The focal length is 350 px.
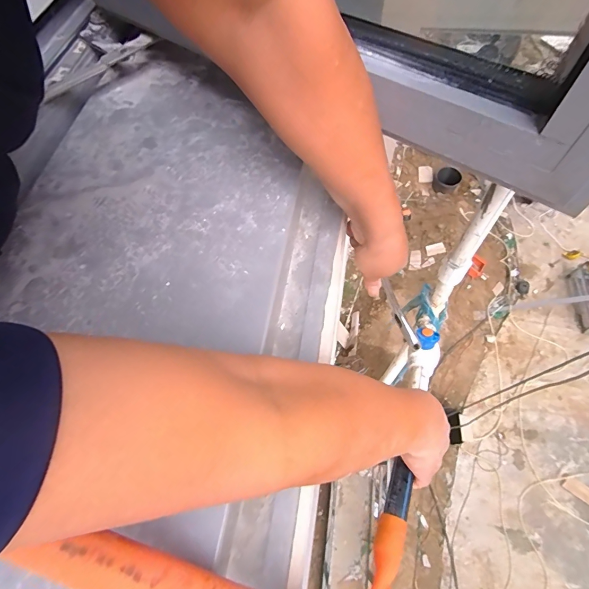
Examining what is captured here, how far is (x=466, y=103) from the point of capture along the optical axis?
9.74 inches

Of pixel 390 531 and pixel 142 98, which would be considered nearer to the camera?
pixel 390 531

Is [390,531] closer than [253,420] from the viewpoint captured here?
No

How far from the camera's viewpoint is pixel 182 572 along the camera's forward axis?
0.19 m

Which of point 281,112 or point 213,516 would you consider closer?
point 213,516

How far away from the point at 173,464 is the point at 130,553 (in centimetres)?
9.3

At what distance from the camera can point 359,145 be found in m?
0.28

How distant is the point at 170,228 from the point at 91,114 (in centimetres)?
20.7

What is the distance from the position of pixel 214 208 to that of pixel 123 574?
0.28 meters

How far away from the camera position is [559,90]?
225 mm

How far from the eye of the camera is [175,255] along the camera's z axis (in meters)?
0.32

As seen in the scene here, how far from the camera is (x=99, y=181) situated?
1.194 feet

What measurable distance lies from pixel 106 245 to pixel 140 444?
0.25 metres

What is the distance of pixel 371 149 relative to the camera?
28.4cm

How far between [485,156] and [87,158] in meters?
0.39

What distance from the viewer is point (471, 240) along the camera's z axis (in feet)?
1.39

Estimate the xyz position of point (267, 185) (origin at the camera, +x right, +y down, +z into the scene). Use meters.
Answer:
(-0.028, -0.111, 0.354)

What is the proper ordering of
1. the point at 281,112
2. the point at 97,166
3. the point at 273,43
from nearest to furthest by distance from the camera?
the point at 273,43, the point at 281,112, the point at 97,166

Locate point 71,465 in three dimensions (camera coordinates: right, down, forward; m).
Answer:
(-0.072, 0.056, 0.113)

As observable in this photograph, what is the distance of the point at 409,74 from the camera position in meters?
0.27

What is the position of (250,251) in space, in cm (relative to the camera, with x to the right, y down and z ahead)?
(-4.1, -3.9, 31.8)

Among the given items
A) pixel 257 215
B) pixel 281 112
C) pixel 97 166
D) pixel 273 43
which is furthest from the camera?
pixel 97 166

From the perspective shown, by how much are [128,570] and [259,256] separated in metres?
0.23
